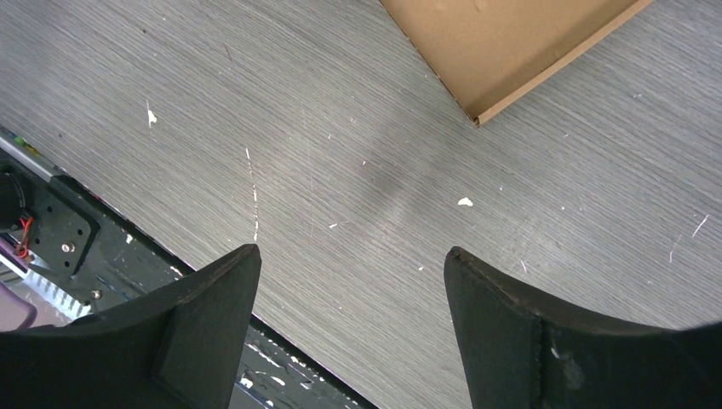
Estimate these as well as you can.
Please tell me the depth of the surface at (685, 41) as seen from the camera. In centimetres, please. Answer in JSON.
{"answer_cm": 23.1}
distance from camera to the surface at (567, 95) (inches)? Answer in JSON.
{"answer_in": 9.9}
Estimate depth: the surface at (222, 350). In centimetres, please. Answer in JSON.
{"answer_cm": 10.9}
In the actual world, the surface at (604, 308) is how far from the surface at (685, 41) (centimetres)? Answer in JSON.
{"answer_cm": 18.5}
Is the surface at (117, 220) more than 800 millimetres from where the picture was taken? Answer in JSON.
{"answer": false}
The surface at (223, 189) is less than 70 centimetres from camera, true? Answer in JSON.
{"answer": true}
